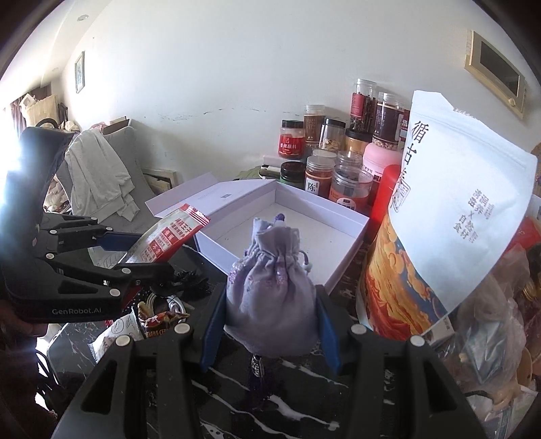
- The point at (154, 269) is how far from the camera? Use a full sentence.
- Relative to the camera, the point at (154, 269) sits at a depth of 14.5 cm.
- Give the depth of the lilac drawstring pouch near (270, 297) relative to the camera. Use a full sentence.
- The lilac drawstring pouch near (270, 297) is at a depth of 9.3 cm.
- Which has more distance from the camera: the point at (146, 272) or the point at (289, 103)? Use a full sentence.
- For the point at (289, 103) versus the point at (146, 272), the deeper object is the point at (289, 103).
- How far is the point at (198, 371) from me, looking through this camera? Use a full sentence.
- Looking through the camera, the point at (198, 371) is about 5.9 cm away.
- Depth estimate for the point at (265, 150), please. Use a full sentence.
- Looking through the camera, the point at (265, 150) is about 64.4 cm away.
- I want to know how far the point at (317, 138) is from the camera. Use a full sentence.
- The point at (317, 138) sits 49.5 cm from the camera.
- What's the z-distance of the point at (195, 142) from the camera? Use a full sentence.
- The estimated depth of the point at (195, 142) from the camera is 75.0 cm.
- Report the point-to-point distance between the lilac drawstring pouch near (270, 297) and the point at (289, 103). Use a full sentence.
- The distance of the lilac drawstring pouch near (270, 297) from the point at (289, 103) is about 59.3 cm.
